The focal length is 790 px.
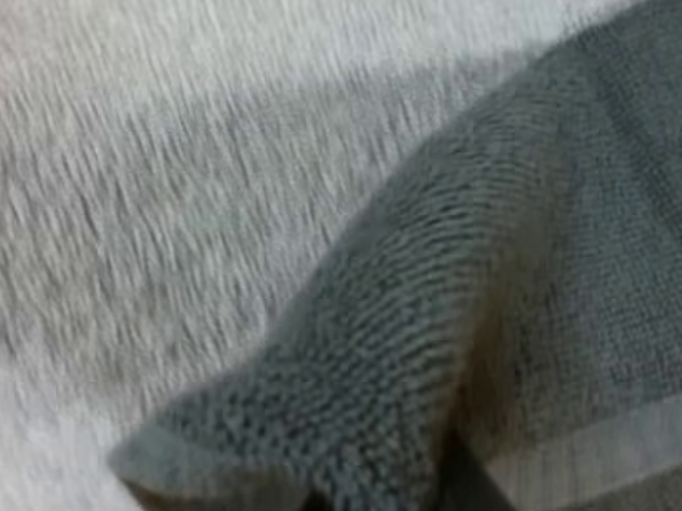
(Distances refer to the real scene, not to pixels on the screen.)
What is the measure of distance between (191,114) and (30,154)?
0.035 meters

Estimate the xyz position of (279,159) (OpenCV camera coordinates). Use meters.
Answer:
(-0.014, -0.022, 0.188)

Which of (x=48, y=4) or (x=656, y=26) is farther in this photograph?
(x=48, y=4)

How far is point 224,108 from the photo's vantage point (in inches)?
7.22

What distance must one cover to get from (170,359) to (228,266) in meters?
0.026

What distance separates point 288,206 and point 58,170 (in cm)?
5.1

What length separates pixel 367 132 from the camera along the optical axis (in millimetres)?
192

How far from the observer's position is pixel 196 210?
7.33 inches

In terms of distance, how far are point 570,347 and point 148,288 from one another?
97 millimetres

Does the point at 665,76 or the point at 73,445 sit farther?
the point at 73,445

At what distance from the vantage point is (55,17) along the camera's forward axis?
17.1 centimetres

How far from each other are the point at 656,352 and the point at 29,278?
133 mm

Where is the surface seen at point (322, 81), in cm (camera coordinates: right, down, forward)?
(-0.4, -4.0, 18.7)

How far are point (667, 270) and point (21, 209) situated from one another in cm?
13.4

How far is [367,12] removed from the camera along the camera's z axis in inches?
7.34

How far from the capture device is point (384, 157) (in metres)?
0.195

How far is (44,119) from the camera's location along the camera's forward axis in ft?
0.573

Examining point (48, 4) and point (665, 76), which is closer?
point (665, 76)

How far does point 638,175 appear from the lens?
14.6cm

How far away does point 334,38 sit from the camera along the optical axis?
7.32 inches

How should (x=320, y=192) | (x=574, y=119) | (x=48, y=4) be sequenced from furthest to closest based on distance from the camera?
(x=320, y=192) → (x=48, y=4) → (x=574, y=119)

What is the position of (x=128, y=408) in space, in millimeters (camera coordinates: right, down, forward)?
(-51, 37, 191)

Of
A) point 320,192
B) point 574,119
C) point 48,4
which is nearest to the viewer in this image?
point 574,119
